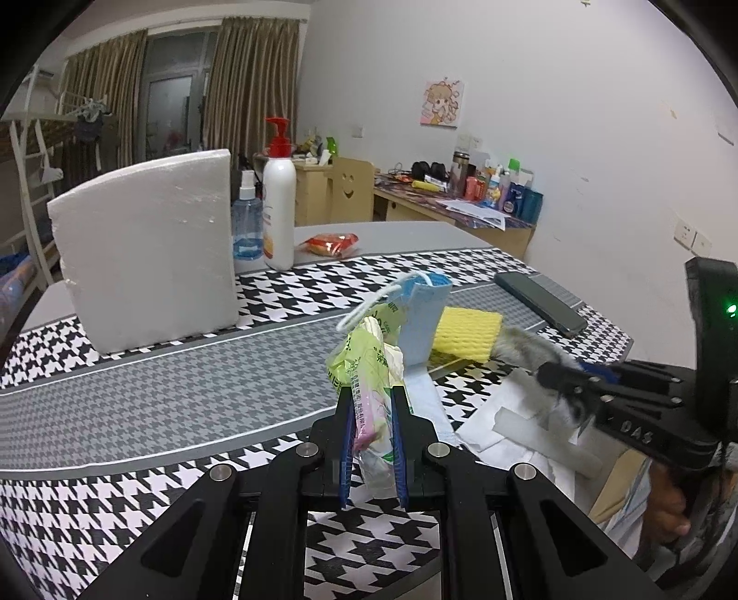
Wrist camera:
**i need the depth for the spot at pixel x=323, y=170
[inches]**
The range from the camera to the spot at pixel x=323, y=170 is 63.2in.

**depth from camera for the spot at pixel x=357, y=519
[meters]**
The depth of the spot at pixel x=357, y=519 is 0.132m.

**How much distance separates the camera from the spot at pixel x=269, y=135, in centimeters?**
Seen from the camera, the spot at pixel x=269, y=135 lies at a depth of 283.4cm.

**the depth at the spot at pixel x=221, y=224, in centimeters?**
Seen from the camera, the spot at pixel x=221, y=224 lies at a depth of 19.1cm.

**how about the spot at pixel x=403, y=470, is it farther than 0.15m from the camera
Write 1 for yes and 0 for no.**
0

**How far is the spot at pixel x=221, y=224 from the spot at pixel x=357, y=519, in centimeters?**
Measured in 3D, the distance from the spot at pixel x=221, y=224 to the spot at pixel x=357, y=519 is 22.4cm.

